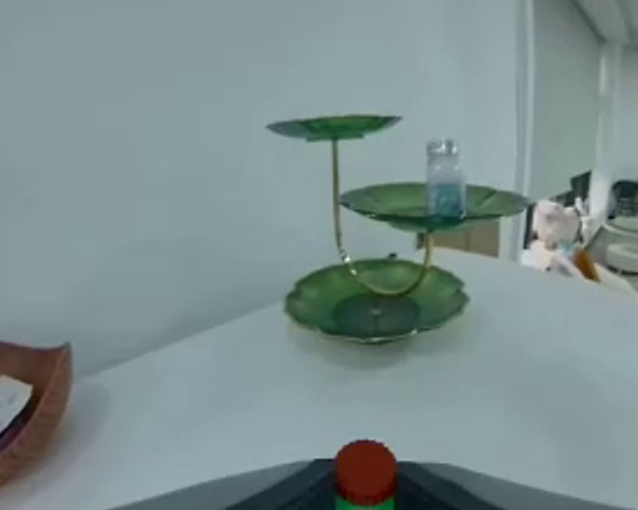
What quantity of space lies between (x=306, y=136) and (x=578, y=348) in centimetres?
43.1

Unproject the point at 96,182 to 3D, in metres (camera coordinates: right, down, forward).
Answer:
(-0.340, -0.114, 0.501)

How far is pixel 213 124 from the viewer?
0.60 meters

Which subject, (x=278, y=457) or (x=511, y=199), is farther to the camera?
(x=511, y=199)

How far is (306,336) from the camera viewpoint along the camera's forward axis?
18.91 inches

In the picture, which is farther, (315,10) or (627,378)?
(315,10)

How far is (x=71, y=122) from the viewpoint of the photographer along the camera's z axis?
461 millimetres

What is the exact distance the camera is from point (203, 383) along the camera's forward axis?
1.322 ft

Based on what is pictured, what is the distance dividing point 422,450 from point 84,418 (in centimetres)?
38.0

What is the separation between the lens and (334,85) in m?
0.76

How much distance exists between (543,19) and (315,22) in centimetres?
244.1

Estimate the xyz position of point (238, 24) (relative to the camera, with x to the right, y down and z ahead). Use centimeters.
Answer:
(-15.3, -42.0, 59.0)

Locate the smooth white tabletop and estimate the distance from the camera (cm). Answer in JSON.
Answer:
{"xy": [569, 387], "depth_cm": 30.1}

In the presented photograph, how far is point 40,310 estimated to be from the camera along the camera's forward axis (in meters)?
0.47

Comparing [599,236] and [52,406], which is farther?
[599,236]

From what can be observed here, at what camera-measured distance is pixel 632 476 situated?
7.39 inches

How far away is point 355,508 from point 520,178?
1795 millimetres

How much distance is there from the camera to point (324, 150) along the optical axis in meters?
0.78
